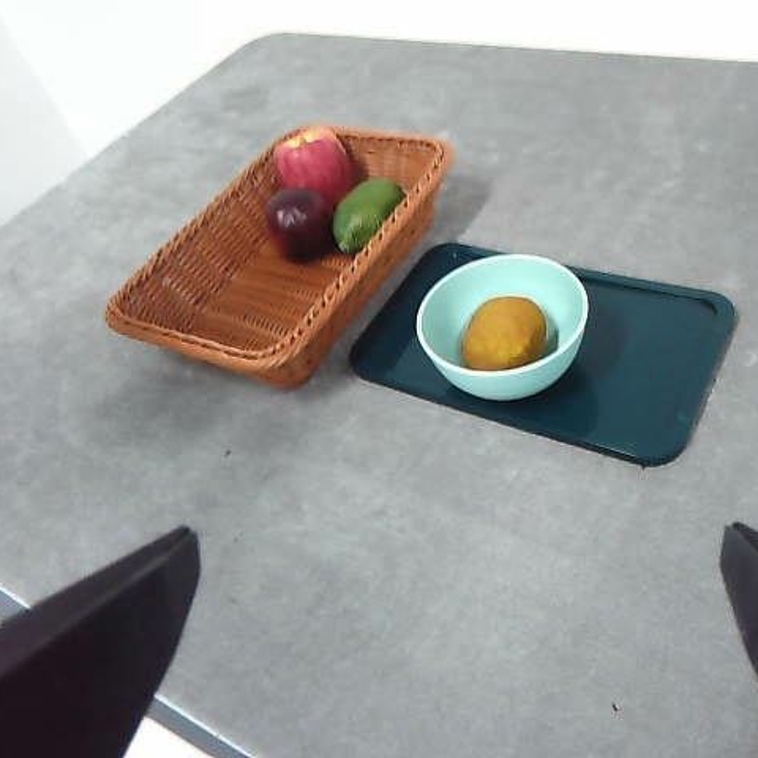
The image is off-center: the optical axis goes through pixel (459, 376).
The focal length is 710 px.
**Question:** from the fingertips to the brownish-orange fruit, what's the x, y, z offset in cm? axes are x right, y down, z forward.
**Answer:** (3.1, -6.1, 36.9)

